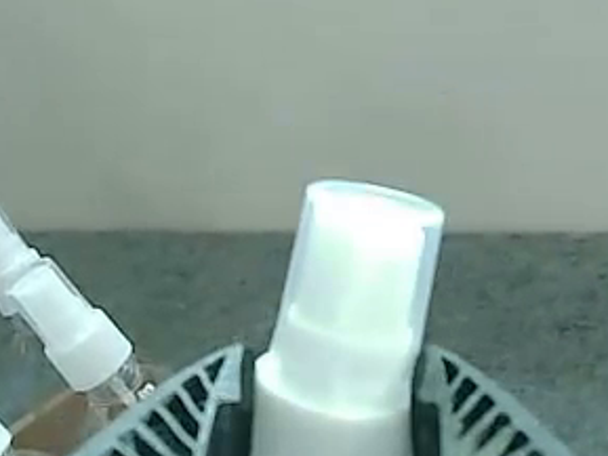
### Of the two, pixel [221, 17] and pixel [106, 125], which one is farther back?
pixel [106, 125]

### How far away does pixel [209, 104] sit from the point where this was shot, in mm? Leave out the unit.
502

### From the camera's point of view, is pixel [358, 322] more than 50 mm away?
Yep.

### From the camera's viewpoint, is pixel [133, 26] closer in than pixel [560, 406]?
Nope.

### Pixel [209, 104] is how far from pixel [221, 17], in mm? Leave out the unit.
54

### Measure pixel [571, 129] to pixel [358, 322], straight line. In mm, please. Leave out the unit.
340

